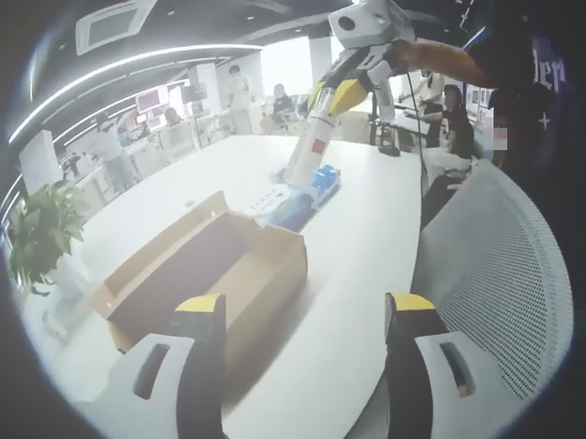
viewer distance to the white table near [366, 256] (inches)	13.0
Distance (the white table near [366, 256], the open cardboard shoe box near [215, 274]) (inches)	10.7
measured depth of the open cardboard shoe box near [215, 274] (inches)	12.2
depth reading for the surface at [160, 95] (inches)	84.3
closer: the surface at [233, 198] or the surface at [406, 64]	surface at [406, 64]
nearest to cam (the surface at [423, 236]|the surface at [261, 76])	surface at [423, 236]
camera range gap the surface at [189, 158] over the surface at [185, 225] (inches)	20.9
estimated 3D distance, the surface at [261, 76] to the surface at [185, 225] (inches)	242.0
